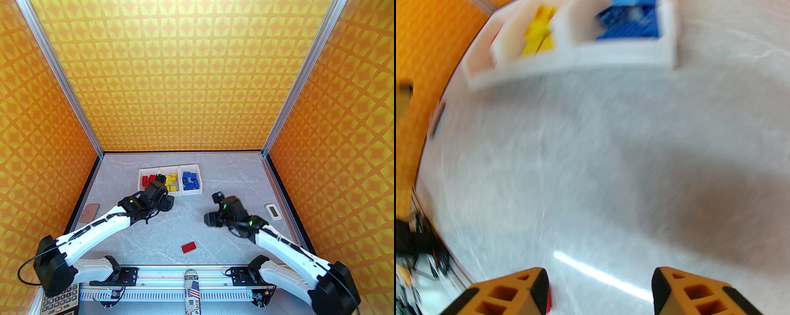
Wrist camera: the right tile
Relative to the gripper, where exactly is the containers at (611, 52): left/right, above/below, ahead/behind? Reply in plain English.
The arm brings its fingertips to the containers at (611, 52) by translating the gripper 0.014 m right, 0.106 m up and 0.161 m forward.
